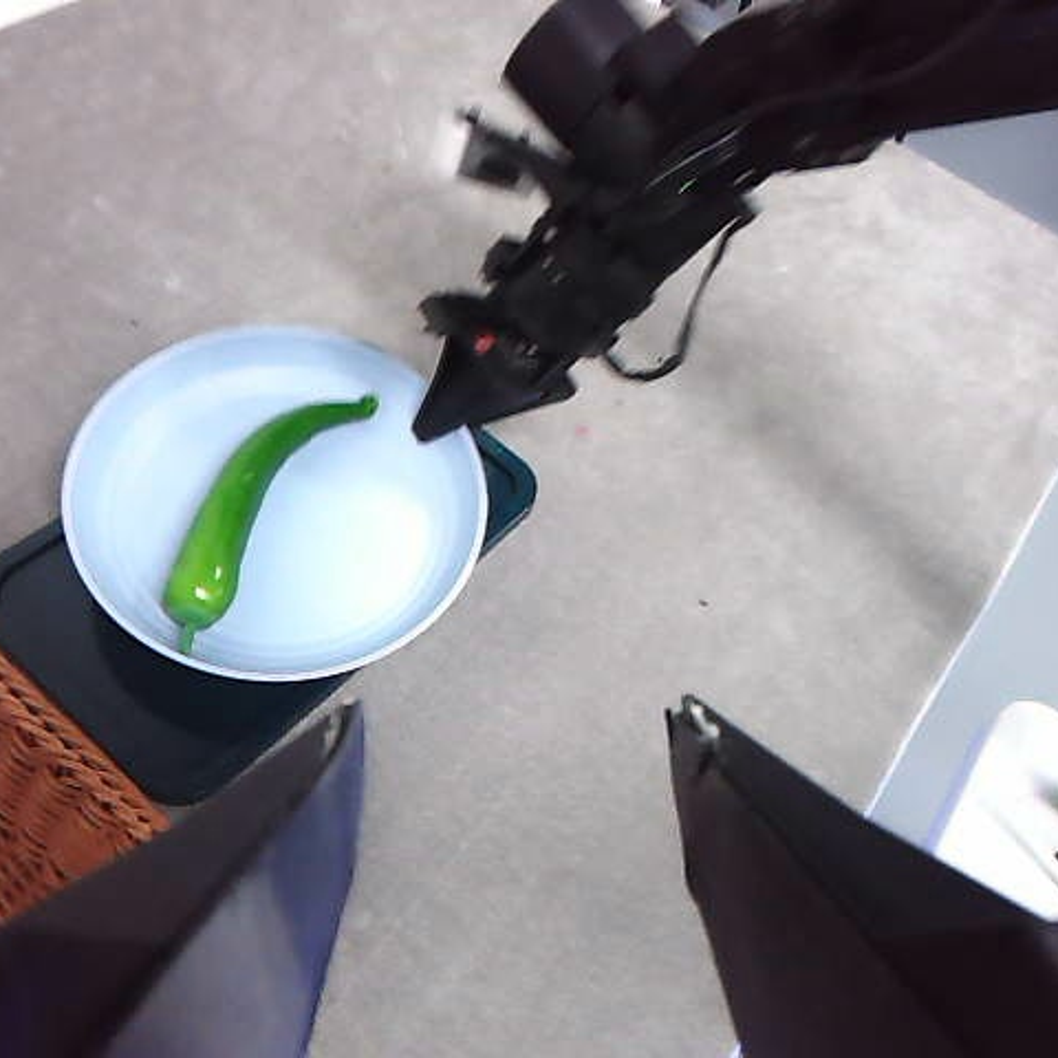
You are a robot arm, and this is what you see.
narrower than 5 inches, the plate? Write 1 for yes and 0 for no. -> 0
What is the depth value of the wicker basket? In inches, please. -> 16.1
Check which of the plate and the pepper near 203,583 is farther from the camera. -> plate
